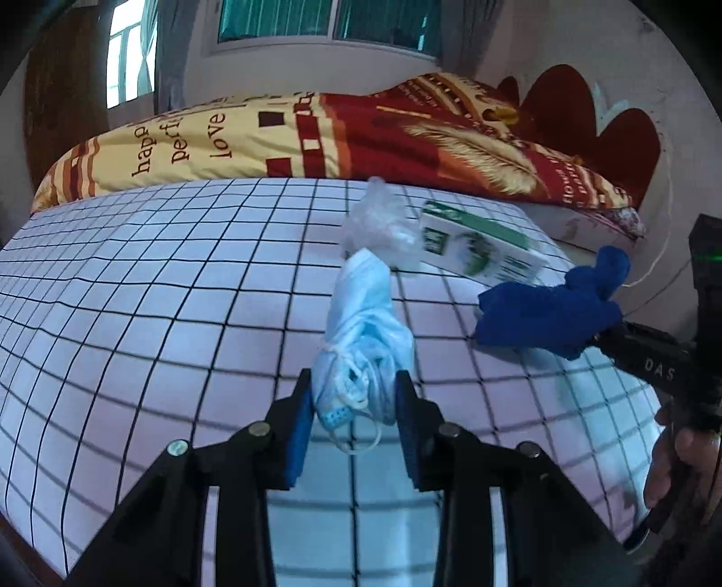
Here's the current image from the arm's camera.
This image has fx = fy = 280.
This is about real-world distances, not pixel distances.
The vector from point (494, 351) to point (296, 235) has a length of 21.9 cm.
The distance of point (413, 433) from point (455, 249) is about 20.6 cm.
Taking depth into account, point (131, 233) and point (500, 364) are 42.6 cm apart.
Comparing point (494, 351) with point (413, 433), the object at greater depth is point (494, 351).
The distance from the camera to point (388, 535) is 10.1 cm.
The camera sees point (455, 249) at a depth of 24.2 cm.
